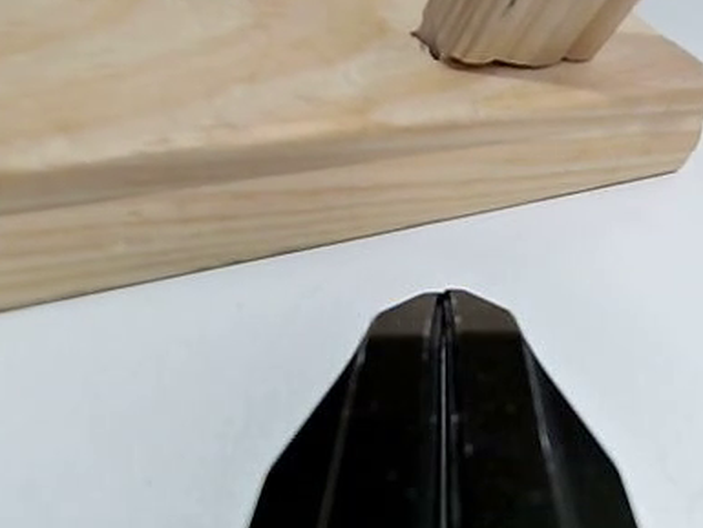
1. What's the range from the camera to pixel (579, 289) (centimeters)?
Looks like 10.9 cm.
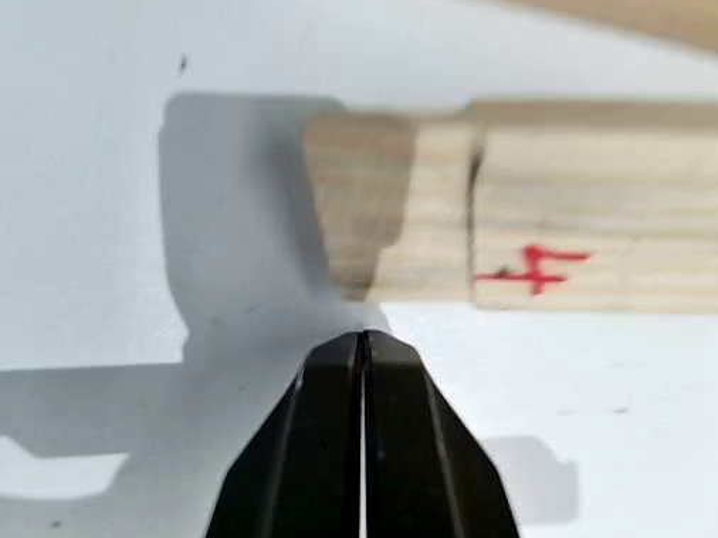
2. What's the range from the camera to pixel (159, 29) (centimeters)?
Looks like 9.4 cm.
